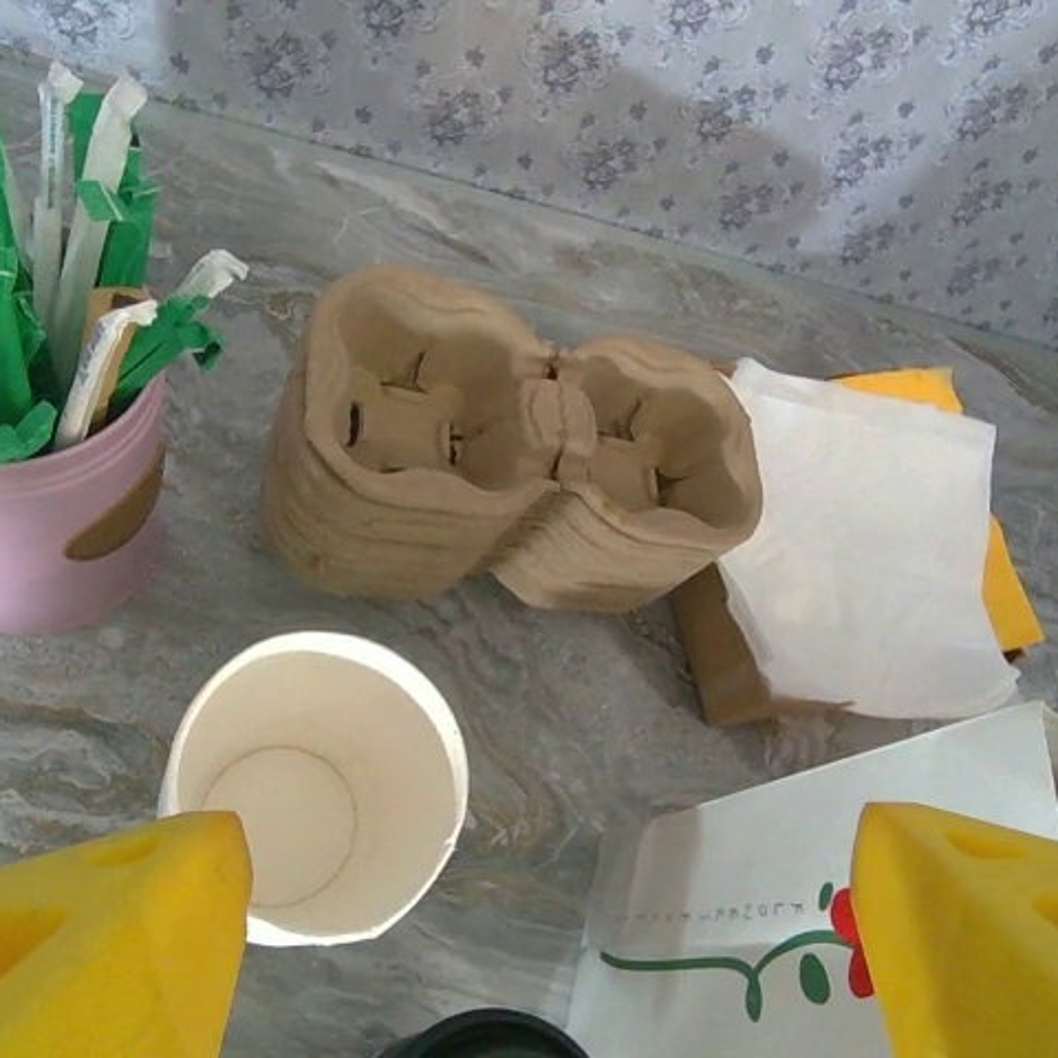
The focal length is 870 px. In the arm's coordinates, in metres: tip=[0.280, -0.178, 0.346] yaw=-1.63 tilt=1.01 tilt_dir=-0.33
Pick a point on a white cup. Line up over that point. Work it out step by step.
White cup: at (320, 737)
Going straight down, the gripper lands at: (298, 947)
Error right in the image ≈ 0.010 m
Error up in the image ≈ 0.080 m
Image right, in the arm's axes = (cos(yaw), sin(yaw)) = (cos(-1.63), sin(-1.63)) = (-0.059, -0.998)
Image up, in the arm's axes = (-sin(yaw), cos(yaw)) = (0.998, -0.059)
Move = error right × image right + error up × image up = 0.010 × (-0.059, -0.998) + 0.080 × (0.998, -0.059) = (0.079, -0.015) m
Target = tip + move = (0.280, -0.178) + (0.079, -0.015) = (0.359, -0.193) m
Length of the move = √(0.079² + (-0.015)²) = 0.080 m
Lined up already (within 0.02 m)? 0.080 ≥ 0.02, so no
